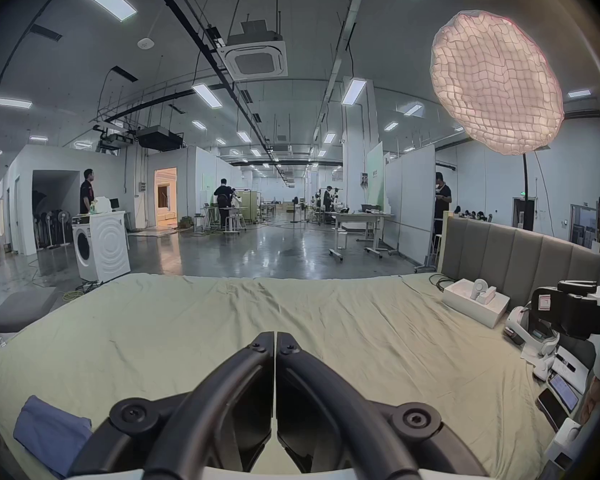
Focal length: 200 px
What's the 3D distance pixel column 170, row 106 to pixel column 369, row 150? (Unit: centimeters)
664.6
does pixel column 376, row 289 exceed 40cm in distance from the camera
Yes.
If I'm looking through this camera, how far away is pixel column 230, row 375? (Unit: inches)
2.5
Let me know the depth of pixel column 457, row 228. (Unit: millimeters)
942
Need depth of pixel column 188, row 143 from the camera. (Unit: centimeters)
637.2
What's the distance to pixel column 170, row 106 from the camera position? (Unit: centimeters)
487.6
